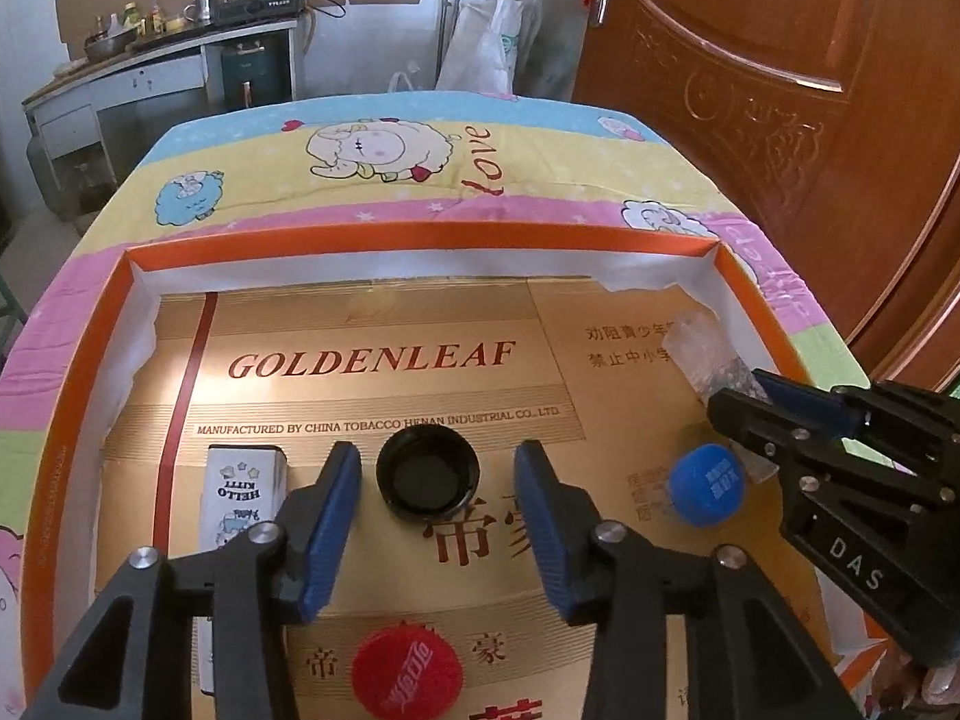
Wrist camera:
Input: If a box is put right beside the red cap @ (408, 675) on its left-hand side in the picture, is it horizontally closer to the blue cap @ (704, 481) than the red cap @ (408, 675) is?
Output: no
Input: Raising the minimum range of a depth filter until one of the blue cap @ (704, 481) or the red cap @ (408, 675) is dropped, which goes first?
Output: the red cap
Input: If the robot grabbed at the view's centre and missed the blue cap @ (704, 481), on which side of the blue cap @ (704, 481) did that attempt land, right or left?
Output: left
